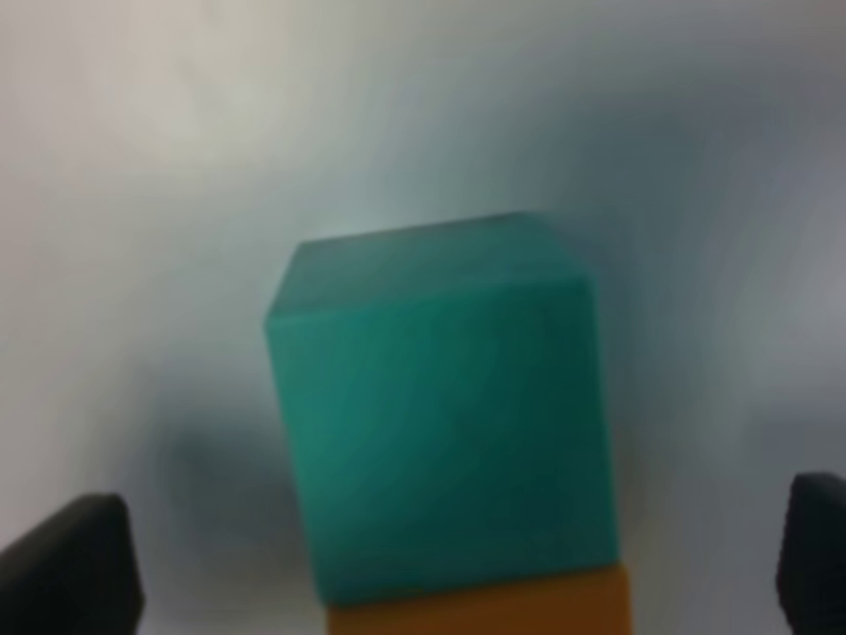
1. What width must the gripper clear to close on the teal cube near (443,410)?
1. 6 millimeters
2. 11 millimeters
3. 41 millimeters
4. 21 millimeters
3
